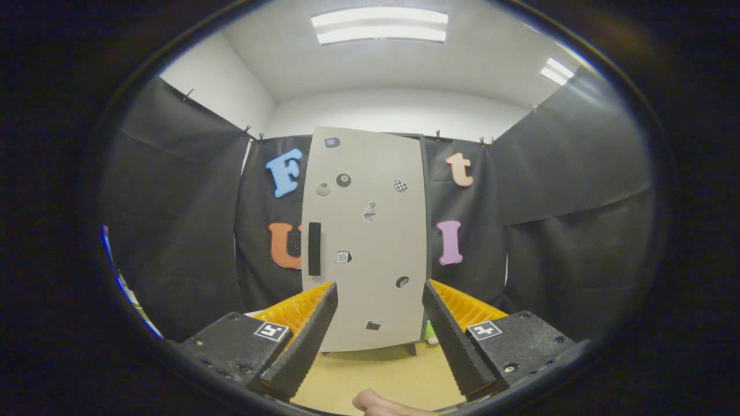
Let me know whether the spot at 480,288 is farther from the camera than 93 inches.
no
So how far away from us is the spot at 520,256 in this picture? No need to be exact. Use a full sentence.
Along the camera's viewing axis, the spot at 520,256 is 33 inches out.
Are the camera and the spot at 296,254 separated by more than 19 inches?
yes
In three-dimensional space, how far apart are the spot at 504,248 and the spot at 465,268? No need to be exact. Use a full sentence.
The segment joining the spot at 504,248 and the spot at 465,268 has a length of 12 inches.
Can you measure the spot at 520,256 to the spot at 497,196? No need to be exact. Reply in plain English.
Straight-line distance, the spot at 520,256 to the spot at 497,196: 19 inches.
